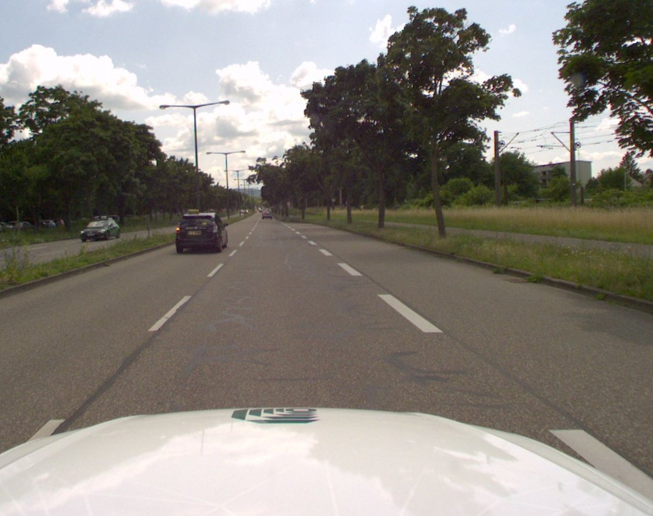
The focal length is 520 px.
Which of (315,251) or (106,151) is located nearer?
(315,251)

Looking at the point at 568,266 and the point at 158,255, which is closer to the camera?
the point at 568,266

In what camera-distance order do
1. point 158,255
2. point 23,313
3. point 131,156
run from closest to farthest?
point 23,313
point 158,255
point 131,156

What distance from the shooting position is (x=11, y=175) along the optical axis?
113ft

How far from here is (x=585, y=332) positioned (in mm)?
6998

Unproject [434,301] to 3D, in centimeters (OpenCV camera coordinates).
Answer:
(177, 70, 913)

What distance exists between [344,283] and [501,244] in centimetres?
743

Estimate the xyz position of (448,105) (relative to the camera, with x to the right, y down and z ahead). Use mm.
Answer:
(4625, -5886, 20409)

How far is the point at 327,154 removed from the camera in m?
44.1

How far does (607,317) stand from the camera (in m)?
7.90

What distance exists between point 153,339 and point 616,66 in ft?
32.2

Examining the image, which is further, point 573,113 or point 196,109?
point 196,109

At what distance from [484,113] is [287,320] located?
50.3 ft

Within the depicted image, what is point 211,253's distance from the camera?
62.4ft

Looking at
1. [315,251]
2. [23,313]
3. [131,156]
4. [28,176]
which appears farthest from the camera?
[131,156]

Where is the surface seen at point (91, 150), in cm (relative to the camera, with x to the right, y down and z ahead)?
(-2049, -912, 4236)

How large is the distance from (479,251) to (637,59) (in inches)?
261

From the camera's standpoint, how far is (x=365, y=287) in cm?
1078

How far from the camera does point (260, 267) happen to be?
14535 millimetres

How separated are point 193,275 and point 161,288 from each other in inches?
85.6

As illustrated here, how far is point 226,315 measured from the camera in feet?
25.7

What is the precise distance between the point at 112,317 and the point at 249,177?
72082mm

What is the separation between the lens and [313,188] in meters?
67.4
